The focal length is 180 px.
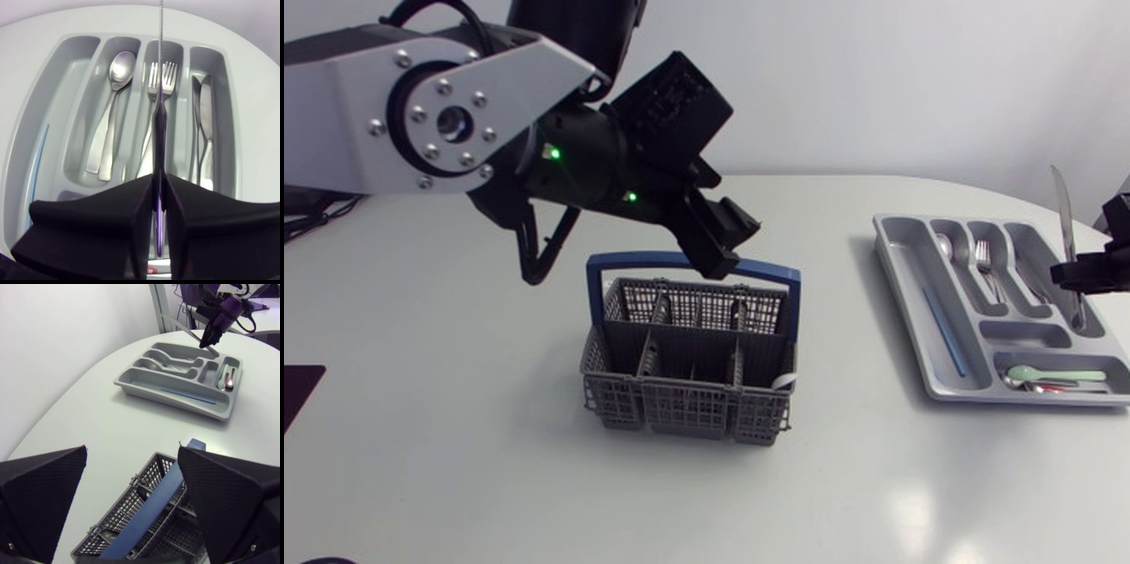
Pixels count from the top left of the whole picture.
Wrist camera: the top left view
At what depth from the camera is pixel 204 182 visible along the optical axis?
20.5 cm

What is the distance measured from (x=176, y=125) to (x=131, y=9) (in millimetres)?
383

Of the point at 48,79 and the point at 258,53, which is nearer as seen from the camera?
the point at 48,79

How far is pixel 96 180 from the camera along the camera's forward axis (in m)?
0.216

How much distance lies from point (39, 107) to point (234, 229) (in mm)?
270

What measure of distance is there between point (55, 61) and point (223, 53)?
0.892ft

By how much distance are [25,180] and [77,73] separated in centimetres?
19.8

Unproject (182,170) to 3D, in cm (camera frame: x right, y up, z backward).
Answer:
(4.8, -3.5, -19.5)

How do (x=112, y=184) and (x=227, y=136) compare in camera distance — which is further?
(x=227, y=136)

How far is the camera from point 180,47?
9.35 inches

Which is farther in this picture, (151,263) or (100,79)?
(100,79)

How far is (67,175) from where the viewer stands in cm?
17.7

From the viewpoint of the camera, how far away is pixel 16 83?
29.0 centimetres

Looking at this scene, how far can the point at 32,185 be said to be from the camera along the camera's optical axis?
0.690 feet

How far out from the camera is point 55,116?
10.01 inches

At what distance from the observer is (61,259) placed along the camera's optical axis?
3.5 cm

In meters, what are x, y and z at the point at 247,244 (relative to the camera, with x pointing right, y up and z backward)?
(0.028, -0.029, -0.035)
